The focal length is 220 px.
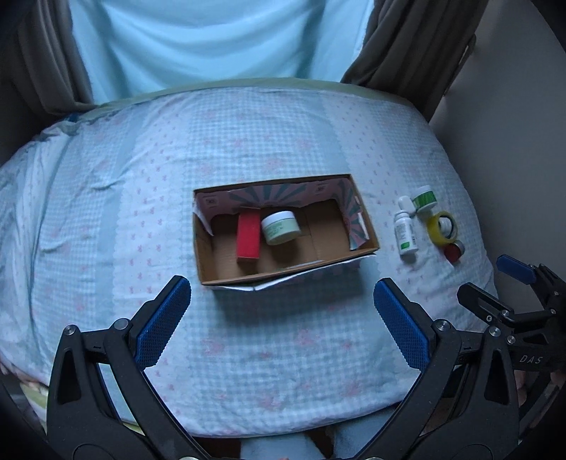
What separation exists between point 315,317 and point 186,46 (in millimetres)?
1054

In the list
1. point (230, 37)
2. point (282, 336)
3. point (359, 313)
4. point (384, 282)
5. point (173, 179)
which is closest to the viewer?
point (384, 282)

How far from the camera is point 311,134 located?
57.7cm

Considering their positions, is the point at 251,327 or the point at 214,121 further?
the point at 214,121

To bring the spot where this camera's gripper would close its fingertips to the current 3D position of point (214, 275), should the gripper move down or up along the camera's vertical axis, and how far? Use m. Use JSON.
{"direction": "down", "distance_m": 0.071}

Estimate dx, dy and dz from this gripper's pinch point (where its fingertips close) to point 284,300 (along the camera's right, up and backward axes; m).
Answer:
(0.005, -0.125, -0.264)

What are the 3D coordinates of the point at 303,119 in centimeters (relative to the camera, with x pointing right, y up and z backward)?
(6.1, 29.0, -59.9)

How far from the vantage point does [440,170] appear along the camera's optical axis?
1.963 feet

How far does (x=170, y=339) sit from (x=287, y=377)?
235 millimetres

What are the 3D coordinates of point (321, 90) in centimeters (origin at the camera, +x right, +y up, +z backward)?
(13.8, 44.6, -66.9)

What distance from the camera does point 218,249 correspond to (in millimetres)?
416

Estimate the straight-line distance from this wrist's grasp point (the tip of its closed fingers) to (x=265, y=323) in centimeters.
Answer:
29.3

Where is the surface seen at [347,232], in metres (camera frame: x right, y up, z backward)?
(0.143, -0.034, -0.463)

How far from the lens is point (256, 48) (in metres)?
0.72

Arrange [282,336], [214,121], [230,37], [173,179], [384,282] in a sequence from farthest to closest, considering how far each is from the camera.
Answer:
1. [230,37]
2. [214,121]
3. [173,179]
4. [282,336]
5. [384,282]

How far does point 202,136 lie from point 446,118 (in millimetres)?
1053

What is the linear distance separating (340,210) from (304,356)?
323 millimetres

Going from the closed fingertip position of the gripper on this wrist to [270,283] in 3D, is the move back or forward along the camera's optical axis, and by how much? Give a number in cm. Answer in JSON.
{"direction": "forward", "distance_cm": 19.0}

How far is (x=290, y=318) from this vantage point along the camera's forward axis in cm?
38.1

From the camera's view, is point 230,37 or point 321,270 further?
point 230,37

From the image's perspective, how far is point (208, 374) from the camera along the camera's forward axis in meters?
0.31

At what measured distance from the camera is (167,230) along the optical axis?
0.42 meters

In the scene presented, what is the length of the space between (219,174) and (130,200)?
0.782ft

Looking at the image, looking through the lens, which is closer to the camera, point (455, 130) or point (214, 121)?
point (214, 121)

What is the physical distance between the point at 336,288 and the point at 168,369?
381mm

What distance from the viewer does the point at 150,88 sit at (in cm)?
76.7

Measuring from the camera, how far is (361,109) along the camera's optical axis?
659mm
